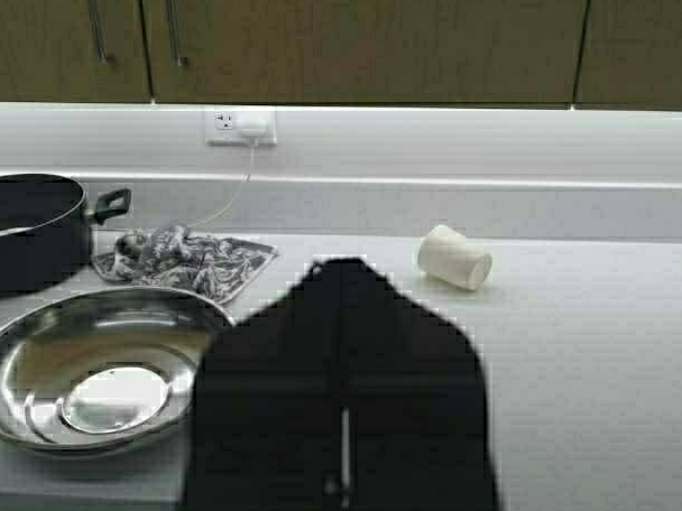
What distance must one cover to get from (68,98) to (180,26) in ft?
0.48

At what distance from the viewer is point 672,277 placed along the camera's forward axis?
3.342 feet

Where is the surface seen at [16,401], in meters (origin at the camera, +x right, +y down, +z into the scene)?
(-0.358, 0.162, 0.811)

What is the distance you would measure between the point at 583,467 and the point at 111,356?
546 mm

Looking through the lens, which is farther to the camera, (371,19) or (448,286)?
(448,286)

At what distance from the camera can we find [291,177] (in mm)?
1127

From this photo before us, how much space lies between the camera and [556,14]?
674 mm

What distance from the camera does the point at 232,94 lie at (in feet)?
2.43

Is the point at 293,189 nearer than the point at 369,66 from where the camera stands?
No

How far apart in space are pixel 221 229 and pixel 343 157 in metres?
0.23

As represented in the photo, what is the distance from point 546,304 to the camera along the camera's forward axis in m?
0.96

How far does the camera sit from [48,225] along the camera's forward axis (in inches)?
38.94

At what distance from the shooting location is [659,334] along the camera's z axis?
0.89m

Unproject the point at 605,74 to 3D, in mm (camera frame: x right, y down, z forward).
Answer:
(262, -180, 699)

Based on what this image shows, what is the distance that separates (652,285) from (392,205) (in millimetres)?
400

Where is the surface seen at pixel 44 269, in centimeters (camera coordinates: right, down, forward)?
(-40.8, 1.9, 100.9)

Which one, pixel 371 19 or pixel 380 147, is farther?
pixel 380 147

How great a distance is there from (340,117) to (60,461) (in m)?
0.61

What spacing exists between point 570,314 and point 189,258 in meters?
0.52

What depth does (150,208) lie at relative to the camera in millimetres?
1161

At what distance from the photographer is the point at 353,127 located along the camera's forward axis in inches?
42.70
